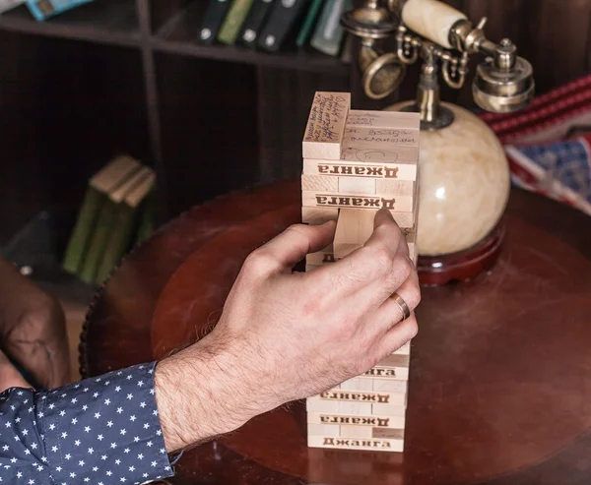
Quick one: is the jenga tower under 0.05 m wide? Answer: no
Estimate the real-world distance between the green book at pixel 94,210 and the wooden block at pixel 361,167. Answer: 0.89 m
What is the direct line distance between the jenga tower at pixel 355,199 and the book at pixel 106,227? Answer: 0.86 m
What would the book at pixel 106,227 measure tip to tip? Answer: 0.17 m
